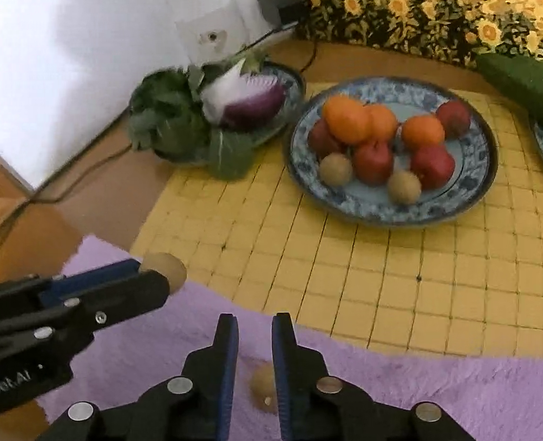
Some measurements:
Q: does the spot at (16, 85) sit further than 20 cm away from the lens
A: yes
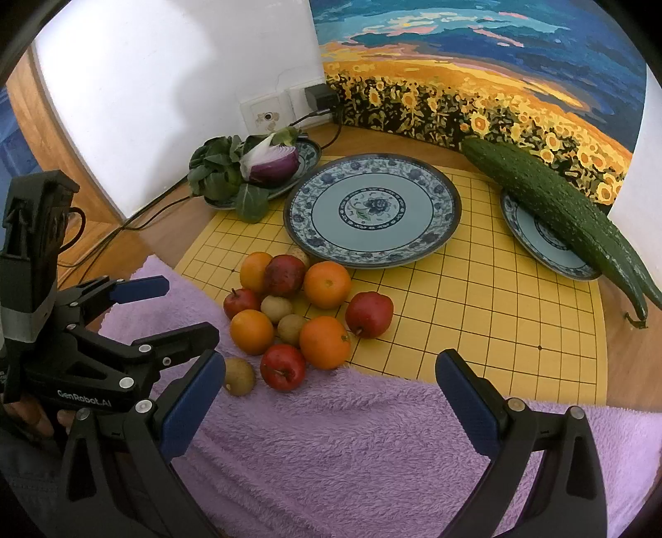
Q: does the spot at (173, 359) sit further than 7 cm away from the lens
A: yes
